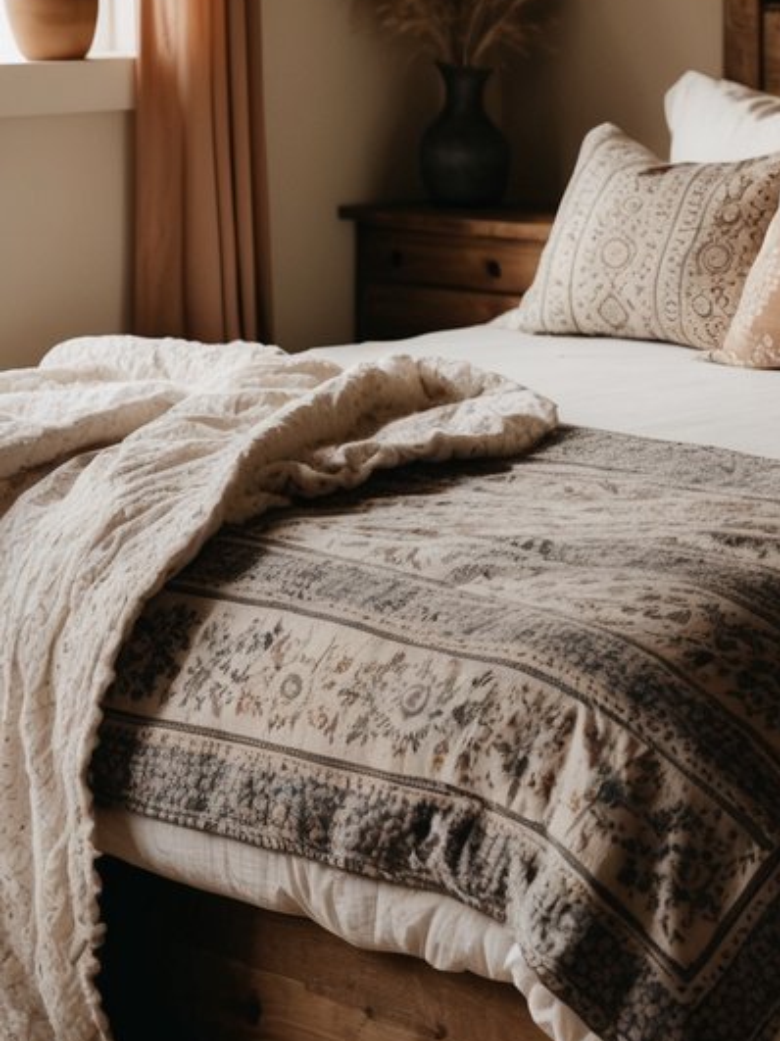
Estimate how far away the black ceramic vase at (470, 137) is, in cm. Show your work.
Edges: (463, 66), (463, 209)
Physical size ≈ 28.0 cm
Size in pixels = 209 - 66 = 143 px
Focal length ≈ 2580 px
Depth = focal length * physical size / size in pixels = 2580 * 28.0 / 143 = 505.2 cm
